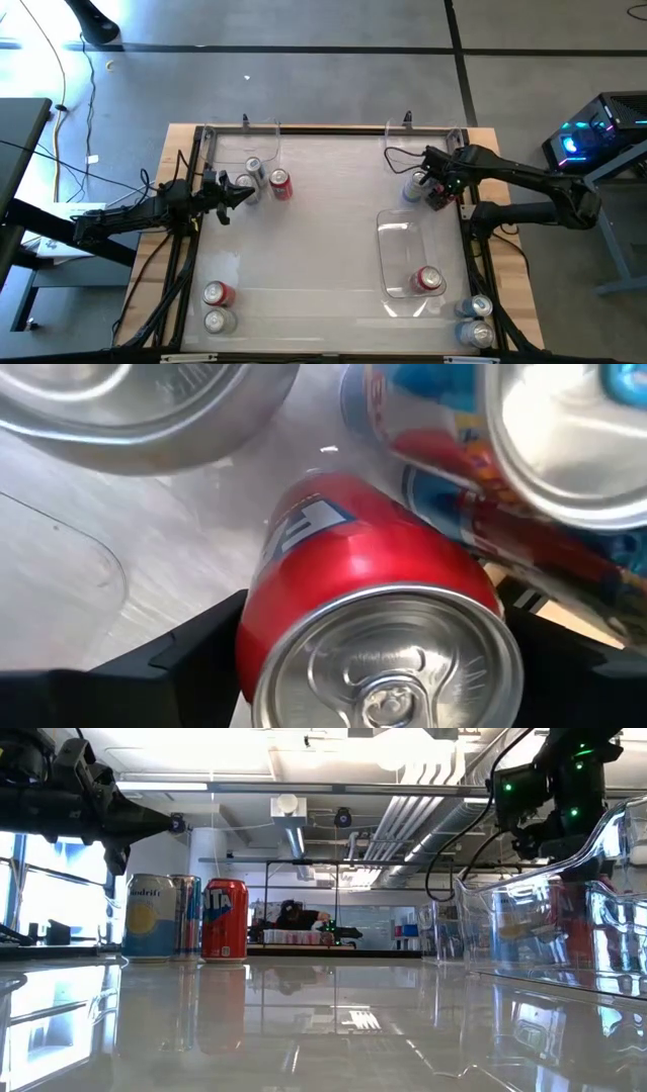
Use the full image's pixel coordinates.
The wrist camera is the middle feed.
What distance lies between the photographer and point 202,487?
0.170m

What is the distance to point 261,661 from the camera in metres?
0.071

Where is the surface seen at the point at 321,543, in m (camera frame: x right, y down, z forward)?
(-0.002, -0.001, 0.080)

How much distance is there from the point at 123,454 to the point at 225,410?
5.4 centimetres

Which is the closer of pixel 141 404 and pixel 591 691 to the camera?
pixel 591 691

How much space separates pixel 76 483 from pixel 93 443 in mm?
22

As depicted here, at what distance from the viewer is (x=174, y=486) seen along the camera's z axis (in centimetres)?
16.8

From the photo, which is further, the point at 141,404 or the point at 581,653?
the point at 141,404

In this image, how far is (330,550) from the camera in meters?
0.077

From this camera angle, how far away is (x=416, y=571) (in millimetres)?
70

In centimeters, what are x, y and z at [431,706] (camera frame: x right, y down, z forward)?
(2.5, 3.8, 7.8)

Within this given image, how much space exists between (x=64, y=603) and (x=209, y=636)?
0.156 metres

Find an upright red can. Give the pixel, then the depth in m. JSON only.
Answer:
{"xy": [379, 597], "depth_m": 0.069}

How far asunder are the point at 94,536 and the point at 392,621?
16.7 cm

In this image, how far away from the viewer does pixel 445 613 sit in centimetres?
7.3

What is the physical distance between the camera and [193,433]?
0.529ft

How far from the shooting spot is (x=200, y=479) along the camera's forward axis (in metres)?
0.169
